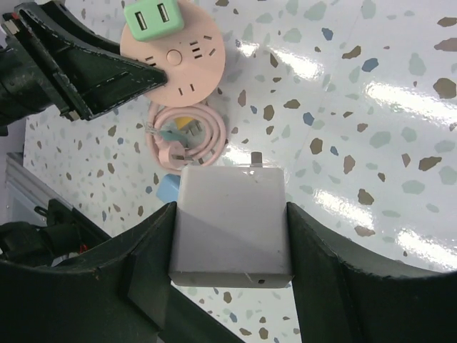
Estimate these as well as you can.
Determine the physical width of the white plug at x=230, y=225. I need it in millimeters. approximately 49mm
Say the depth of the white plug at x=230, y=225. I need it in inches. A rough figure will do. approximately 5in
